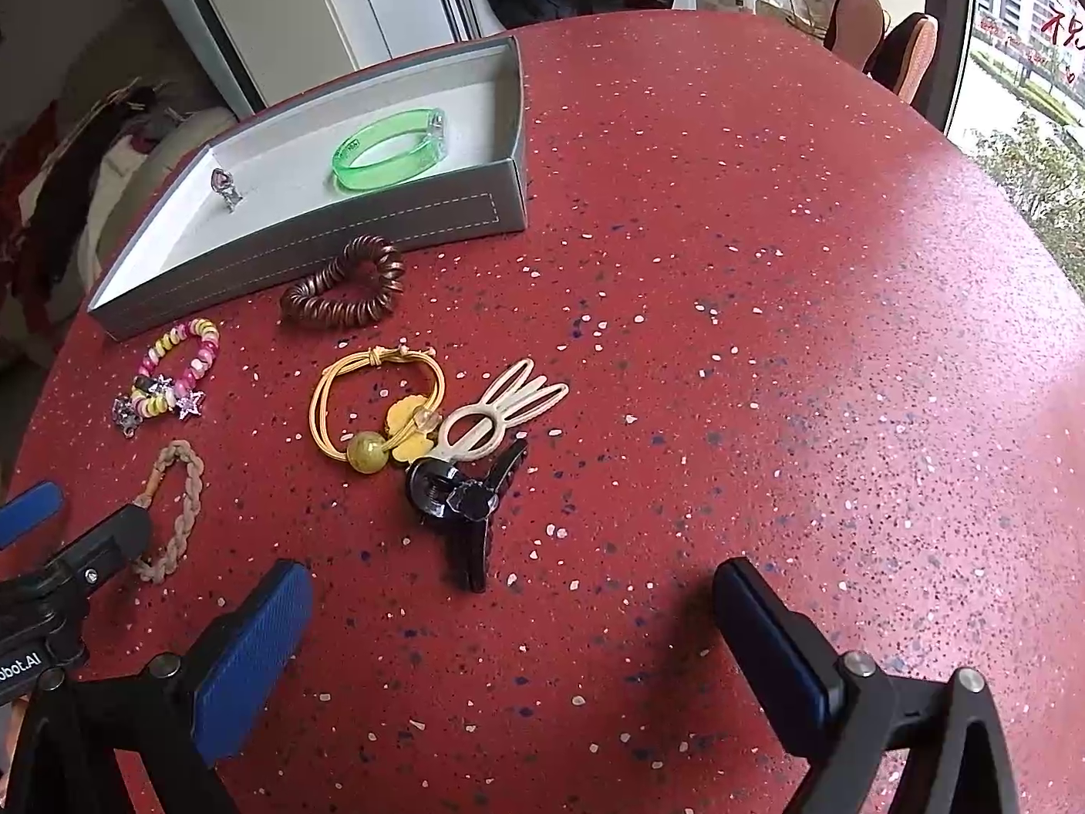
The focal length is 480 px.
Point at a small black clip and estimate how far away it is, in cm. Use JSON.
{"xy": [460, 501], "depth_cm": 12.2}
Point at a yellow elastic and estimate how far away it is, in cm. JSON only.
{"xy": [400, 356], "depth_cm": 16.5}
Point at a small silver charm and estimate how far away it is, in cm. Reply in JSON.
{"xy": [220, 181], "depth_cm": 26.1}
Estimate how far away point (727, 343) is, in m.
0.147
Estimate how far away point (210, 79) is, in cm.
77.4
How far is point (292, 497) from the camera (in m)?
0.154
